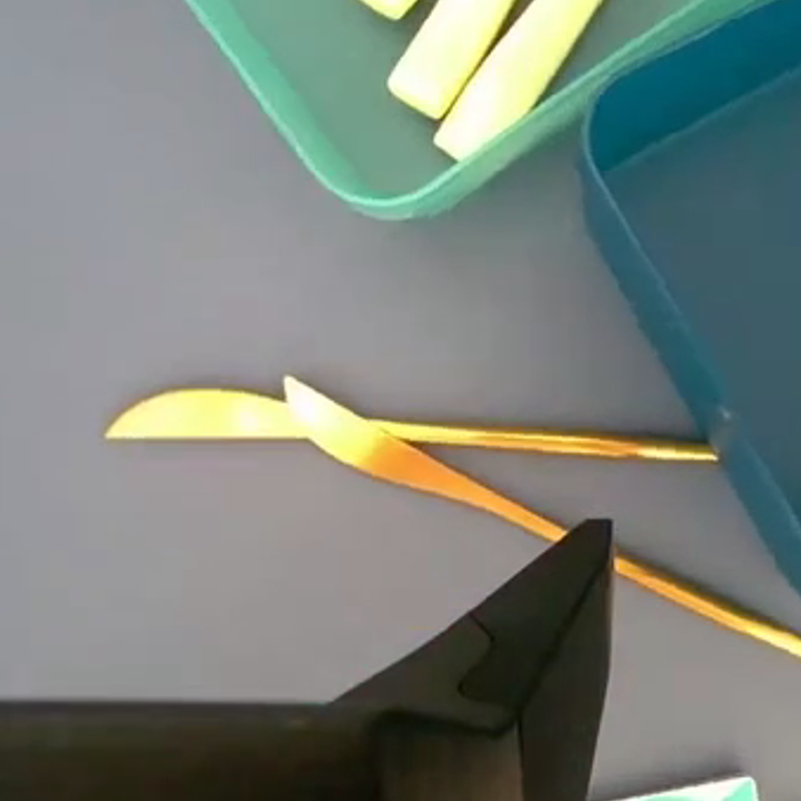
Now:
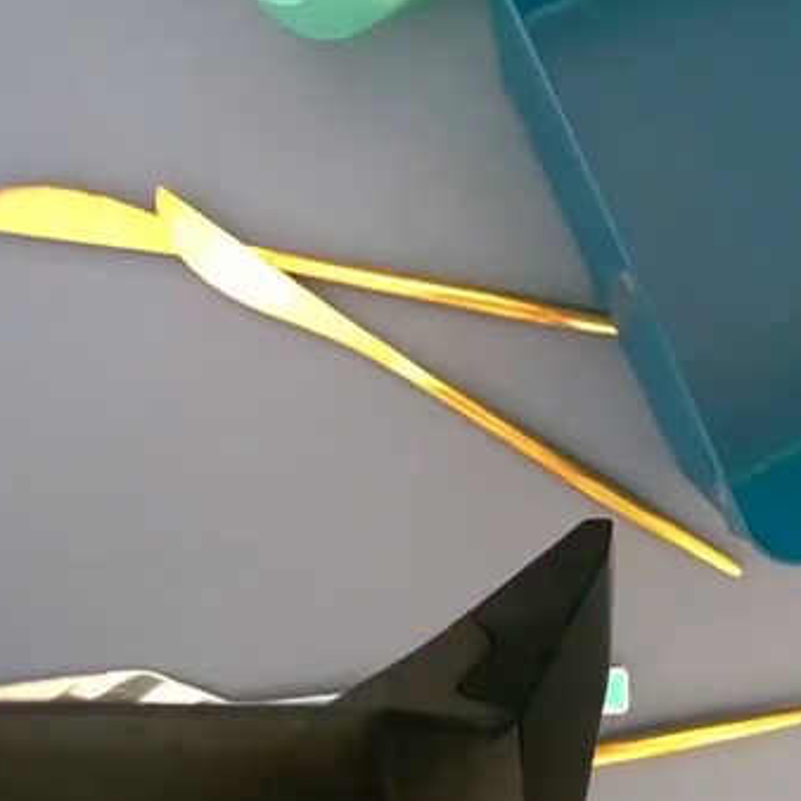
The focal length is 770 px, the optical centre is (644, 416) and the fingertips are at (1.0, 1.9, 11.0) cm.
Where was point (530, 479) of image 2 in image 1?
[652, 608]
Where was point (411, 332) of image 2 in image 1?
[521, 482]
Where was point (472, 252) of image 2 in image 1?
[575, 399]
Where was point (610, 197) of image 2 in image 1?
[700, 330]
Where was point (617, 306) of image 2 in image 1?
[715, 433]
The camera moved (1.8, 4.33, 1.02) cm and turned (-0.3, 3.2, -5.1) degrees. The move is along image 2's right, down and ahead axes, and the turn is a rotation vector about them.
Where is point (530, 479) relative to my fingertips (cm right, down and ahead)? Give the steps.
In image 1: (652, 608)
Lens distortion: small
Corrected for the turn = (652, 608) rotated by (0.3, -3.2, 5.1) degrees = (592, 602)
Disparity in y = 602 - 479 = 123 px
Pixels from centre = 602 - 416 = 186 px
Depth = (focal length × move down - pixels from centre × move ahead) / disparity = (770 × 4.33 - 186 × 1.02) / 123 = (3334.1 - 189.72) / 123 = 3144.38 / 123 = 25.6 cm
Right of the camera = (x - centre x) × depth / focal length = (530 - 644) × 25.6 / 770 = -3.8 cm
Down from the camera = (y - centre y) × depth / focal length = (479 - 416) × 25.6 / 770 = 2.1 cm
From the fingertips = (right, down, depth) - fingertips = (-3.8, 2.1, 25.6) - (1.0, 1.9, 11.0) = (-4.8, 0.2, 14.6) cm
Would closing now pinch that exact spot? no
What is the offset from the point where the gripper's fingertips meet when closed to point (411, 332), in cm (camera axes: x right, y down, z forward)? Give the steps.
In image 1: (521, 482)
Lens distortion: small
Corrected for the turn = (521, 482) rotated by (0.3, -3.2, 5.1) degrees = (471, 465)
Disparity in y = 465 - 332 = 133 px
Pixels from centre = 465 - 416 = 49 px
Depth = (focal length × move down - pixels from centre × move ahead) / disparity = (770 × 4.33 - 49 × 1.02) / 133 = (3334.1 - 49.98) / 133 = 3284.12 / 133 = 24.7 cm
Right of the camera = (x - centre x) × depth / focal length = (411 - 644) × 24.7 / 770 = -7.5 cm
Down from the camera = (y - centre y) × depth / focal length = (332 - 416) × 24.7 / 770 = -2.7 cm
From the fingertips = (right, down, depth) - fingertips = (-7.5, -2.7, 24.7) - (1.0, 1.9, 11.0) = (-8.5, -4.6, 13.7) cm
Would closing now pinch that exact spot? no
